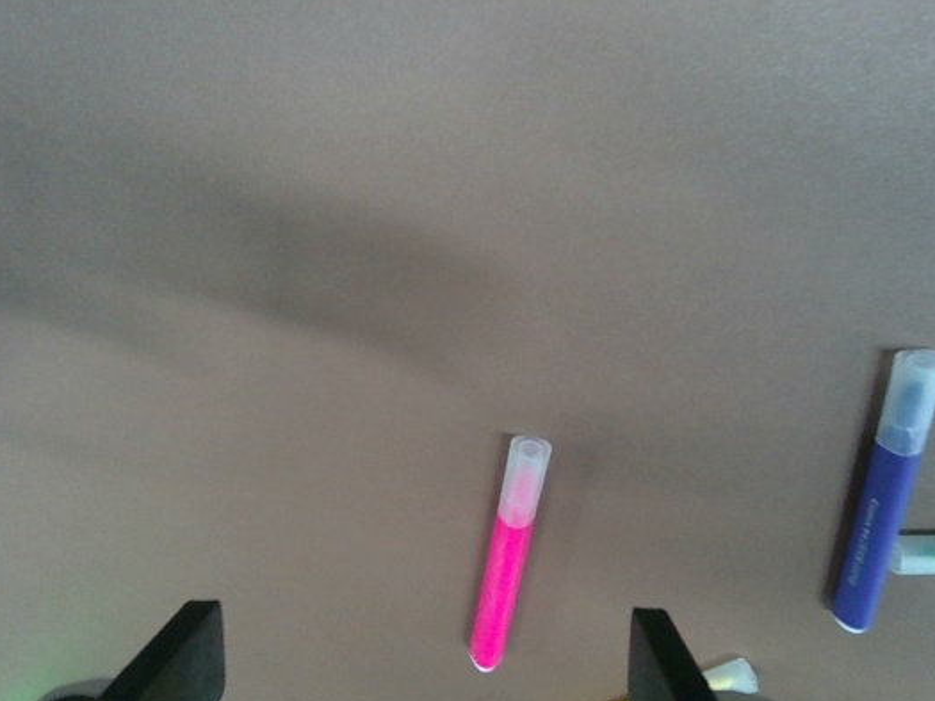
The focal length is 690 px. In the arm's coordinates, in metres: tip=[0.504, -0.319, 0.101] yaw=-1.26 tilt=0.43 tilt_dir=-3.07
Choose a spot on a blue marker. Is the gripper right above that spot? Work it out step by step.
Blue marker: at (918, 370)
Spot straight below the gripper: (472, 415)
Error right in the image ≈ 0.148 m
Error up in the image ≈ 0.028 m
Image right, in the arm's axes = (cos(yaw), sin(yaw)) = (cos(-1.26), sin(-1.26)) = (0.306, -0.952)
Image up, in the arm's axes = (-sin(yaw), cos(yaw)) = (0.952, 0.306)
Move = error right * image right + error up * image up = 0.148 * (0.306, -0.952) + 0.028 * (0.952, 0.306) = (0.072, -0.132) m
Goal = tip + move = (0.504, -0.319) + (0.072, -0.132) = (0.576, -0.451) m
Length of the move = sqrt(0.072^2 + (-0.132)^2) = 0.150 m
Lined up (within 0.02 m)? 0.150 >= 0.02, so no
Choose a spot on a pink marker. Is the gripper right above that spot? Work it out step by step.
Pink marker: at (529, 452)
Spot straight below the gripper: (472, 415)
Error right in the image ≈ 0.022 m
Error up in the image ≈ -0.014 m
Image right, in the arm's axes = (cos(yaw), sin(yaw)) = (cos(-1.26), sin(-1.26)) = (0.306, -0.952)
Image up, in the arm's axes = (-sin(yaw), cos(yaw)) = (0.952, 0.306)
Move = error right * image right + error up * image up = 0.022 * (0.306, -0.952) + (-0.014) * (0.952, 0.306) = (-0.007, -0.025) m
Goal = tip + move = (0.504, -0.319) + (-0.007, -0.025) = (0.497, -0.344) m
Length of the move = sqrt((-0.007)^2 + (-0.025)^2) = 0.026 m
Lined up (within 0.02 m)? 0.026 >= 0.02, so no
